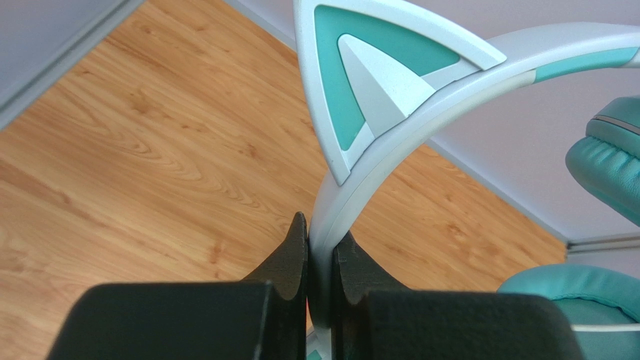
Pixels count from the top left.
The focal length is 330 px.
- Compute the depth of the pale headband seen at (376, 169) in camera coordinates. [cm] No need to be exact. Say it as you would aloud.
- nine centimetres
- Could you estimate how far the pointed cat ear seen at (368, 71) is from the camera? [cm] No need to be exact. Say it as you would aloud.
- eight centimetres
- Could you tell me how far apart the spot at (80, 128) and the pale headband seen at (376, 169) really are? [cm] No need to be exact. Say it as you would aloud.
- fifty-three centimetres
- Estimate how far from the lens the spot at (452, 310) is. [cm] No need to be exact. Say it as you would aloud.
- three centimetres
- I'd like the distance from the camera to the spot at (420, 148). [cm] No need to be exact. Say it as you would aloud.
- seventy-three centimetres
